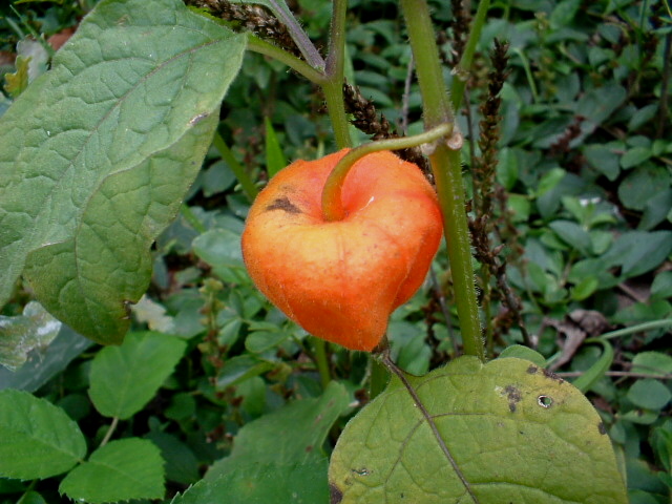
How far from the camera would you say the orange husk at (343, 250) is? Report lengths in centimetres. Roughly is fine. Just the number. 20
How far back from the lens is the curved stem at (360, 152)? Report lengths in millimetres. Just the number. 211
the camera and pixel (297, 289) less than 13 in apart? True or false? true
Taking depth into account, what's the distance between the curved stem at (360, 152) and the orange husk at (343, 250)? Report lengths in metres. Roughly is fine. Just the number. 0.02
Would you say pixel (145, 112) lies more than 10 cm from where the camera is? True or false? true
